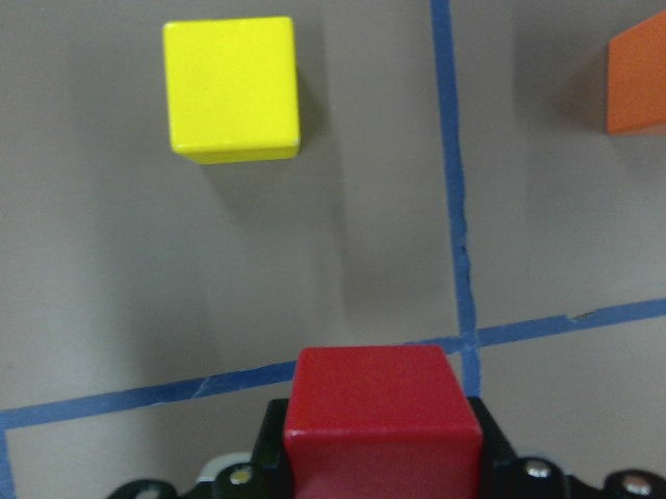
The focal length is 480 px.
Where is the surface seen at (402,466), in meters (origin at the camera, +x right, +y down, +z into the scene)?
(0.017, 0.055, 0.124)

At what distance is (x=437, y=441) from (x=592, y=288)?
0.18 meters

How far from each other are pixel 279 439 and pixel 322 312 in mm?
115

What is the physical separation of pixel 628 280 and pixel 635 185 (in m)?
0.05

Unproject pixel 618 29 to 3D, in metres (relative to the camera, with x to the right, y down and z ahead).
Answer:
(0.145, -0.114, 0.246)

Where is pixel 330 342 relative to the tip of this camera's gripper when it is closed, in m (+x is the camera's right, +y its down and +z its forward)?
(-0.015, -0.011, 0.086)

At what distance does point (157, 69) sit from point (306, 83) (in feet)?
0.23

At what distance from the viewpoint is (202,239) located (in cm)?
23.6

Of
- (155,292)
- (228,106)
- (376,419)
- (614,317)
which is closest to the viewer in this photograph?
(376,419)

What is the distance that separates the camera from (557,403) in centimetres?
26.1

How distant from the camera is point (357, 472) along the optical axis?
0.12 meters

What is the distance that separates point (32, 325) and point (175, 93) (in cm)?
13.8

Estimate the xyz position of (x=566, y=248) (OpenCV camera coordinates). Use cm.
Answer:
(12.2, -0.1, 25.4)

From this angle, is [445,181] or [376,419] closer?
[376,419]

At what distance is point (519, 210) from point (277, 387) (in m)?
0.15

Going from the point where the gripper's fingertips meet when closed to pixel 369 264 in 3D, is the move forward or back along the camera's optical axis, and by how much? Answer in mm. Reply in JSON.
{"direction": "forward", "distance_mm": 85}

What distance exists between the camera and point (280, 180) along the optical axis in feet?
0.78

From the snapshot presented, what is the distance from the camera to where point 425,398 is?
134mm

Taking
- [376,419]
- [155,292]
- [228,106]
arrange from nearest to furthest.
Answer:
[376,419]
[228,106]
[155,292]

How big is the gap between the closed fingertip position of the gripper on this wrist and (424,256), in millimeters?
108

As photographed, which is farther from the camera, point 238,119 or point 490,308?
point 490,308

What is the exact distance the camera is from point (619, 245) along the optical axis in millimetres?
257

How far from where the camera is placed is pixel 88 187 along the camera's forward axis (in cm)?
22.9

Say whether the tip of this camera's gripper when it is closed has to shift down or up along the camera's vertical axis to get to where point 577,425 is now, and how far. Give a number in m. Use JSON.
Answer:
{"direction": "down", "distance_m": 0.038}

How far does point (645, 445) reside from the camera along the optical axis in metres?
0.27

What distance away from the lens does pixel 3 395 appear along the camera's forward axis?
0.766 ft
